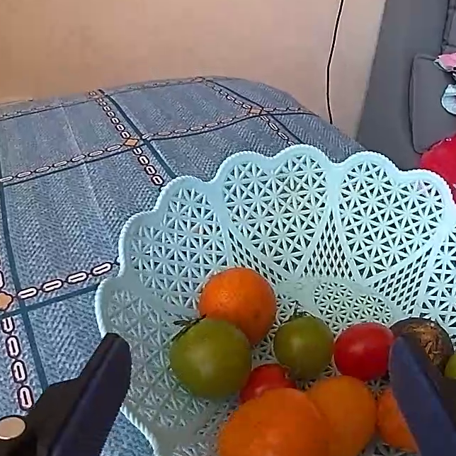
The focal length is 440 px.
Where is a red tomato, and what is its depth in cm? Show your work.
Pixel: (270, 376)
Edges: (243, 386), (288, 373)
Apparent size = sqrt((288 - 243)^2 + (386 - 373)^2) = 47 px
Real size: about 2.1 cm
Depth = focal length * real size / apparent size = 440 * 2.1 / 47 = 19.7 cm
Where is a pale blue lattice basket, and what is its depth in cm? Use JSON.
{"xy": [353, 241], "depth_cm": 27.0}
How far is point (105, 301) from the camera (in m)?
0.172
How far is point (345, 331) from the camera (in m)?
0.195
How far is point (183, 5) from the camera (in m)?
1.037
